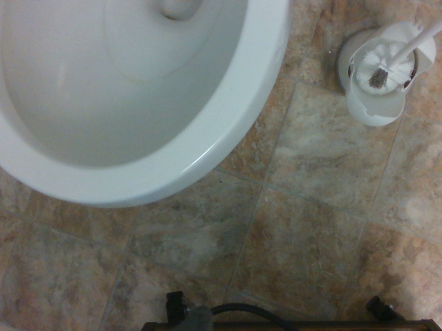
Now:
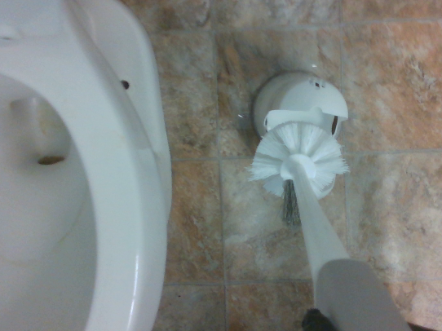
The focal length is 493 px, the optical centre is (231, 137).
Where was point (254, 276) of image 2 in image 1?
[290, 187]
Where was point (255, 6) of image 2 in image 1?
out of view
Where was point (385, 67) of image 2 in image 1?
out of view
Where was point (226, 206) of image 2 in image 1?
[289, 121]
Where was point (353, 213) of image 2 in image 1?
[393, 165]
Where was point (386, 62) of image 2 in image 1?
out of view
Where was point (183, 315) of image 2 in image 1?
[221, 198]
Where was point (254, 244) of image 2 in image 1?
[300, 161]
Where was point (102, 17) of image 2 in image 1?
out of view
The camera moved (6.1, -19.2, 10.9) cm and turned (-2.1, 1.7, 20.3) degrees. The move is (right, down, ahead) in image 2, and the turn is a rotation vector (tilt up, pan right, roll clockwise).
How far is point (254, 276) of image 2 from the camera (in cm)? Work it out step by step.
Same point in image 1: (290, 187)
Lens distortion: small
Corrected for the turn = (290, 187) rotated by (2.1, -1.7, -20.3) degrees = (286, 148)
Disparity in y = 148 - 276 = -128 px
Pixels from centre = 148 - 137 = 11 px
Depth = (focal length * move down - pixels from centre * move ahead) / disparity = (493 * (-19.2) - 11 * 10.9) / (-128) = (-9465.6 - 119.9) / (-128) = -9585.5 / (-128) = 74.9 cm
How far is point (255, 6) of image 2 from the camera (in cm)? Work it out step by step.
Same point in image 1: out of view, so can't triangulate
Estimated depth ≈ 73.5 cm
